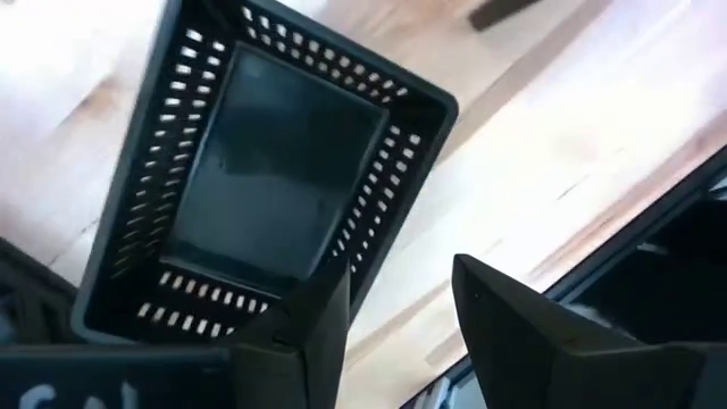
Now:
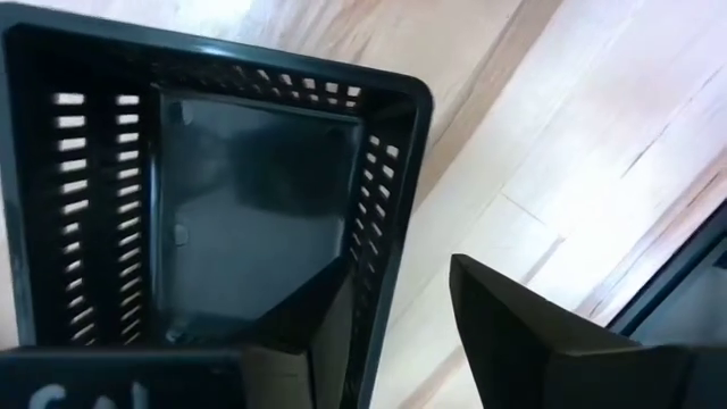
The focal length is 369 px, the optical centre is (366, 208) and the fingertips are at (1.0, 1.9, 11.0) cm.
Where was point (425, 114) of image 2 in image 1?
[449, 124]
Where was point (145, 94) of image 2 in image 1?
[229, 46]
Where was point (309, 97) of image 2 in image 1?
[358, 84]
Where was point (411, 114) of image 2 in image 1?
[439, 121]
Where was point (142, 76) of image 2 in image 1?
[234, 31]
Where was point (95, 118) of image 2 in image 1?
[201, 58]
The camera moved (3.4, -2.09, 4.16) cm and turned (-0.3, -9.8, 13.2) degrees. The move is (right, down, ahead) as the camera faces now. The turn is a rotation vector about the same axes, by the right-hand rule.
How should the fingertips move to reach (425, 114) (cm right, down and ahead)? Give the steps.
Same point in image 1: (449, 124)
Lens distortion: small
With the camera's turn undone = (449, 124) rotated by (0.3, 9.8, -13.2) degrees = (495, 93)
Disparity in x = 495 - 425 = 70 px
Pixels from centre = 495 - 366 = 129 px
Depth = (focal length * move right - pixels from centre * move ahead) / disparity = (369 * 3.4 - 129 * 4.16) / 70 = (1254.6 - 536.64) / 70 = 717.96 / 70 = 10.3 cm
Right of the camera = (x - centre x) * depth / focal length = (425 - 366) * 10.3 / 369 = 1.6 cm
Down from the camera = (y - centre y) * depth / focal length = (114 - 208) * 10.3 / 369 = -2.6 cm
From the fingertips = (right, down, depth) - fingertips = (1.6, -2.6, 10.3) - (1.0, 1.9, 11.0) = (0.6, -4.5, -0.7) cm
Would the fingertips close on that exact spot? no
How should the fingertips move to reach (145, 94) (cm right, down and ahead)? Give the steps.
Same point in image 1: (229, 46)
Lens distortion: small
With the camera's turn undone = (229, 46) rotated by (0.3, 9.8, -13.2) degrees = (265, 79)
Disparity in x = 265 - 145 = 120 px
Pixels from centre = 265 - 366 = -101 px
Depth = (focal length * move right - pixels from centre * move ahead) / disparity = (369 * 3.4 - (-101) * 4.16) / 120 = (1254.6 - (-420.16)) / 120 = 1674.76 / 120 = 14.0 cm
Right of the camera = (x - centre x) * depth / focal length = (145 - 366) * 14.0 / 369 = -8.4 cm
Down from the camera = (y - centre y) * depth / focal length = (94 - 208) * 14.0 / 369 = -4.3 cm
From the fingertips = (right, down, depth) - fingertips = (-8.4, -4.3, 14.0) - (1.0, 1.9, 11.0) = (-9.4, -6.2, 3.0) cm
Would the fingertips close on that exact spot? no
